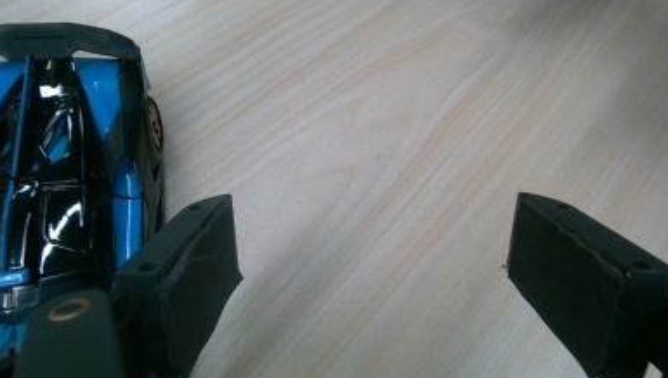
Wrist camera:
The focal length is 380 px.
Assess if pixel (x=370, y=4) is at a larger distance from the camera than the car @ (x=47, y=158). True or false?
True

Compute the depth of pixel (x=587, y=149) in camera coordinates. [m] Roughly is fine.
I'd estimate 0.19 meters.

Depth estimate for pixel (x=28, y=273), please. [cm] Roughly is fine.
Roughly 11 centimeters from the viewpoint.

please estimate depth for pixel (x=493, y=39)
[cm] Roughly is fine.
The camera is 21 centimeters from pixel (x=493, y=39).

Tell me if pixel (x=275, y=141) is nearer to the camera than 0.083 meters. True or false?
False

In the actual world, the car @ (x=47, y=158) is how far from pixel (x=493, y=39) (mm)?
I get 217 millimeters.

